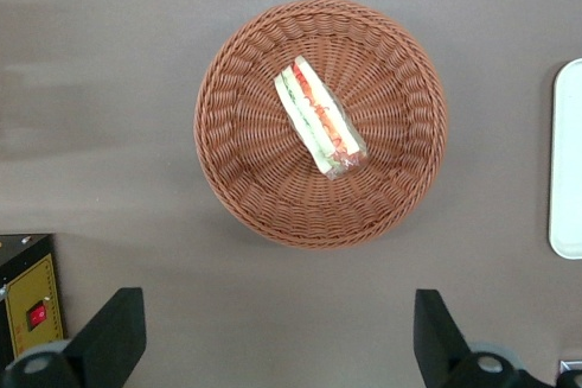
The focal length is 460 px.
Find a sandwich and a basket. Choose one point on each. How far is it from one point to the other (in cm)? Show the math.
Sandwich: pixel (336, 147), depth ≈ 46.8 cm
Basket: pixel (257, 165), depth ≈ 58.5 cm
Gap across the image ≈ 9.7 cm
Depth gap = 58.5 - 46.8 = 11.7 cm
Distance = sqrt(gap across the image^2 + depth gap^2) = sqrt(9.7^2 + 11.7^2) = 15.2 cm
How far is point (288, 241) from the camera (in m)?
0.558
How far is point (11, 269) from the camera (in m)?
0.529
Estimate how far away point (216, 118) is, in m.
0.549
